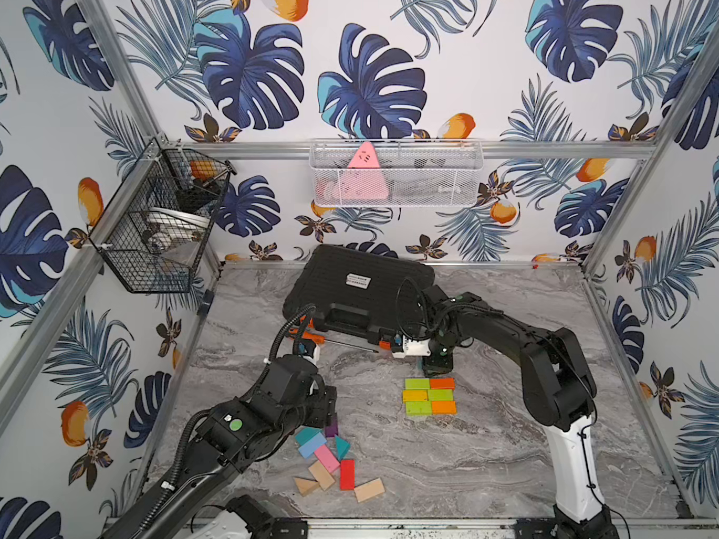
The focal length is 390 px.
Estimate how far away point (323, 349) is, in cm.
104.8
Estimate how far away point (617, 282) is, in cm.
113.6
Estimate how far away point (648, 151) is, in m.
0.949
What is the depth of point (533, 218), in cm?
114.6
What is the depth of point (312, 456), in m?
0.862
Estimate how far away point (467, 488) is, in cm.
83.0
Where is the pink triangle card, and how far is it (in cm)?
(363, 173), 94.0 cm
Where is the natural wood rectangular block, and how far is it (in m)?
(364, 491), 0.815 m
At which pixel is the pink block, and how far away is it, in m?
(327, 457), 0.857 m
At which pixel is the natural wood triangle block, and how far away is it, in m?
(304, 485), 0.811 m
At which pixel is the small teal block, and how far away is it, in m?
(342, 448), 0.861 m
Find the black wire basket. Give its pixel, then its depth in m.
(154, 234), 0.848 m
